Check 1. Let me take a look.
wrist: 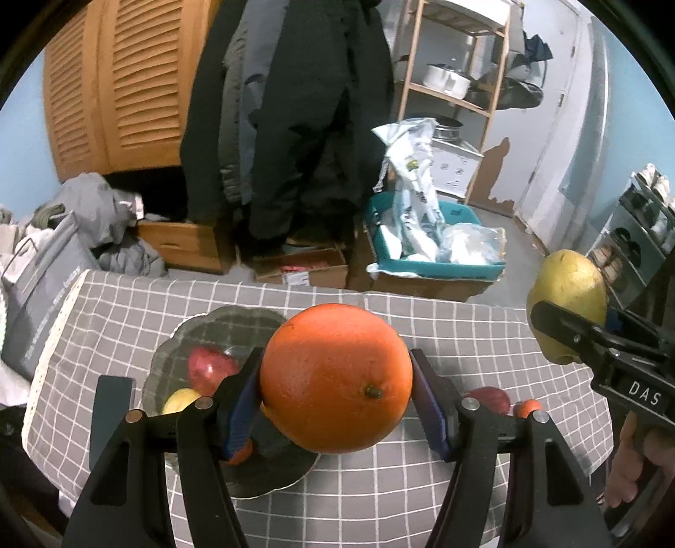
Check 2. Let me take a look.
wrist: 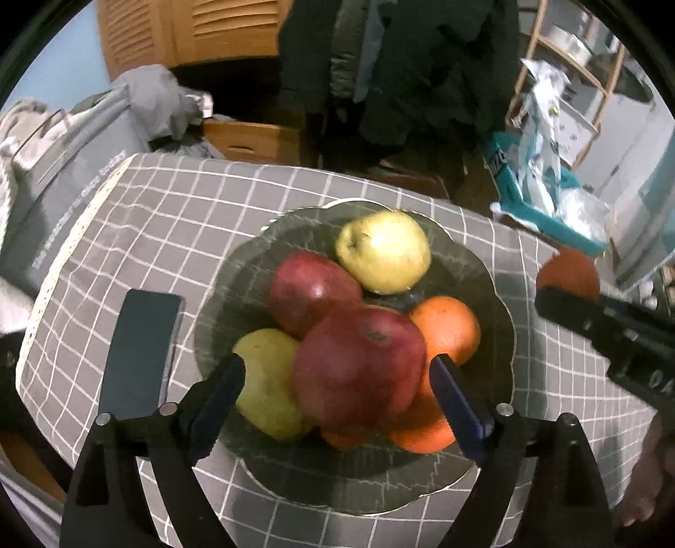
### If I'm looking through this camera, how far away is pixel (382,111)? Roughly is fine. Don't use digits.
Thirty-seven centimetres.

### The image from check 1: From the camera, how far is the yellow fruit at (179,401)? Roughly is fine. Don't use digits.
Twenty-three centimetres.

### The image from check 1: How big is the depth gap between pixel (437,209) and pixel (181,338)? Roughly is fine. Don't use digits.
Thirty-eight centimetres.

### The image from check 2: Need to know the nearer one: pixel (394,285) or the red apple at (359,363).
The red apple at (359,363).

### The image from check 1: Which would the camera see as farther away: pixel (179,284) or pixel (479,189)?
Pixel (479,189).

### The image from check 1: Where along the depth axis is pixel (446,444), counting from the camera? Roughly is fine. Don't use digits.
Six centimetres.

